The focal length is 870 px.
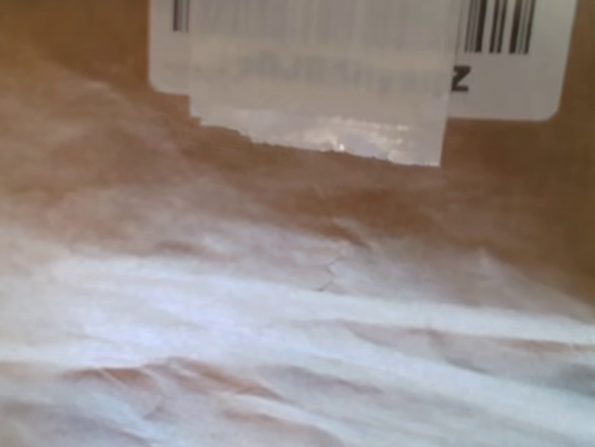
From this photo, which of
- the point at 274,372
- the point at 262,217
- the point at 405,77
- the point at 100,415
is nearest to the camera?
the point at 405,77

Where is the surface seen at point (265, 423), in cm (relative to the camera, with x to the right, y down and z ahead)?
(-1.0, 6.3, 28.0)

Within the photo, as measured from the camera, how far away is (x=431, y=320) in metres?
0.205

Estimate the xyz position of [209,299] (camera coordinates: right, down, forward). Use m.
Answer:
(-0.022, 0.019, 0.220)

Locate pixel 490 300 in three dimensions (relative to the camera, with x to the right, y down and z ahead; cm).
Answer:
(4.1, 1.6, 19.0)

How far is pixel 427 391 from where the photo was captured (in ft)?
0.791

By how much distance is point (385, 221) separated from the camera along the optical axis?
17.9 cm

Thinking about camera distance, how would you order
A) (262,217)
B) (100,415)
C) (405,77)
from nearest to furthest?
1. (405,77)
2. (262,217)
3. (100,415)

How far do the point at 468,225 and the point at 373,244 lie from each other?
0.020 meters

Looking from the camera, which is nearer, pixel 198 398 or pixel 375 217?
pixel 375 217

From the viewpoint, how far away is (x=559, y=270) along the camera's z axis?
178 mm

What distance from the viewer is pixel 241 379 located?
266mm

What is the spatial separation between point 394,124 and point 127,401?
0.555 ft

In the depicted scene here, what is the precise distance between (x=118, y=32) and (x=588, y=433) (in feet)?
0.516

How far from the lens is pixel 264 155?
17.4cm

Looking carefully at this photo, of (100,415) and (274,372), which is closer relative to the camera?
(274,372)

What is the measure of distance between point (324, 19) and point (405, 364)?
0.105 meters

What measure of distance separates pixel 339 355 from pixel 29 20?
0.119 m

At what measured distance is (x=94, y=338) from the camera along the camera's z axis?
0.840 ft

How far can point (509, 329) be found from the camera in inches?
7.84

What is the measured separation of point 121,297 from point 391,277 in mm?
76

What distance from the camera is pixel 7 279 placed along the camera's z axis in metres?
0.229

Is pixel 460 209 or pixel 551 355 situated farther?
pixel 551 355
